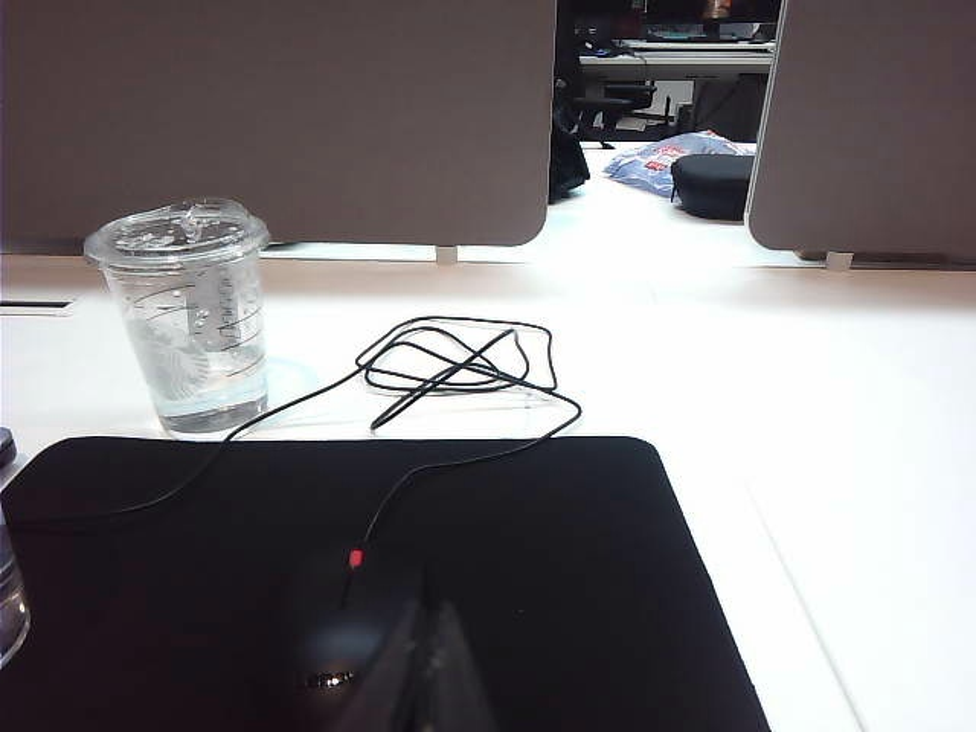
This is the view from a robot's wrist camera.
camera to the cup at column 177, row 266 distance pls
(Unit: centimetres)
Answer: about 37 centimetres
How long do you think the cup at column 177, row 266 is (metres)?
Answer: about 0.14 metres
